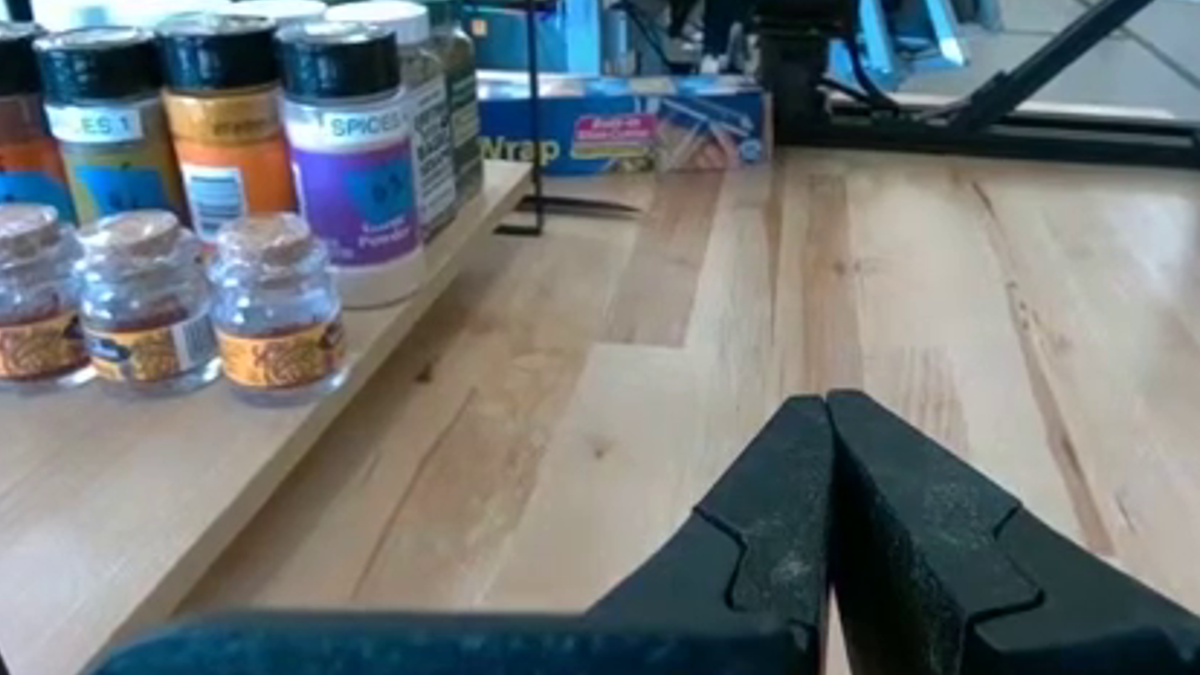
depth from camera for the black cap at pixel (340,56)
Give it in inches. ~13.7 in
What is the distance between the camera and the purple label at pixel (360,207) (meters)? ~0.372 m
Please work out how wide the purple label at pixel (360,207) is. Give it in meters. ~0.043 m
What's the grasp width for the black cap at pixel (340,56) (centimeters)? ~4.0 cm
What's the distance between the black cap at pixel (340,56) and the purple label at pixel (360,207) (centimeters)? ~6.0 cm
